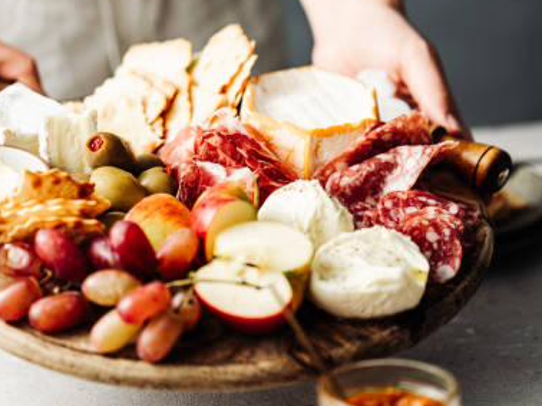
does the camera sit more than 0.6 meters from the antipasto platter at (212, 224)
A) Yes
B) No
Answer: A
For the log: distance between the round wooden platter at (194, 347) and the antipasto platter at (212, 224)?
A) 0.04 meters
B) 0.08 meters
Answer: B
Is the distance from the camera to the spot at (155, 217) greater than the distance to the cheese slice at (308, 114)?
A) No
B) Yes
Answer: A
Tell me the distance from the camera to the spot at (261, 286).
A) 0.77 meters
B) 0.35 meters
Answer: A
